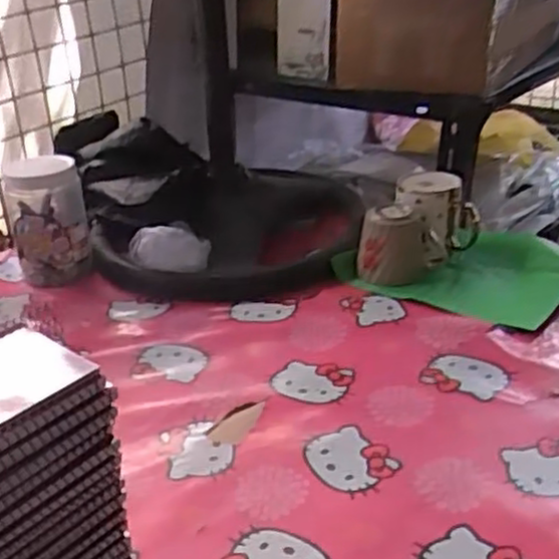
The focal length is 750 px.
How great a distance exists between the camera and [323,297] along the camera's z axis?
36.39 inches

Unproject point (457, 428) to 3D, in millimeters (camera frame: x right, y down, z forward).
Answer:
(163, 139, 711)

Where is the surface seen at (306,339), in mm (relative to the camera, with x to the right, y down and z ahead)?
(29, 68, 838)

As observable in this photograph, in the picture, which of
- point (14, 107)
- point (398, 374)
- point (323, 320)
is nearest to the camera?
point (398, 374)

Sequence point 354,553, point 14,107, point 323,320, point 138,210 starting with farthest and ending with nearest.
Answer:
point 14,107 > point 138,210 > point 323,320 > point 354,553

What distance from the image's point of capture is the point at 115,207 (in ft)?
3.432

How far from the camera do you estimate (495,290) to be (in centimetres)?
92.1

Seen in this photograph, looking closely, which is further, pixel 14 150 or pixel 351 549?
pixel 14 150

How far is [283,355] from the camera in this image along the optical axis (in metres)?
0.807

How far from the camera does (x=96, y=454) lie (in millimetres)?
435

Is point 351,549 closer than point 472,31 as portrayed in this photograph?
Yes

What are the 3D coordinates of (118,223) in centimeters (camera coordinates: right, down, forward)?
(-22.8, -7.9, 106.5)

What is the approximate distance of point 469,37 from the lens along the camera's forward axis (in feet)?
3.409

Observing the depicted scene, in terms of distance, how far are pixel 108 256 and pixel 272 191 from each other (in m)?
0.257

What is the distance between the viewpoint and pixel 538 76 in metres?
1.194

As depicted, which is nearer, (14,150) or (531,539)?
(531,539)

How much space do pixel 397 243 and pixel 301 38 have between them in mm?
429

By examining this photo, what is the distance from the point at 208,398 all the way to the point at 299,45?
2.169 feet

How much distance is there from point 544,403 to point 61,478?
0.498m

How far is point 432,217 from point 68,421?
2.152 feet

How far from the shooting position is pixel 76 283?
100.3 centimetres

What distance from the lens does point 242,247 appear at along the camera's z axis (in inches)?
41.83

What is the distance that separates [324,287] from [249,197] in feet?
0.714
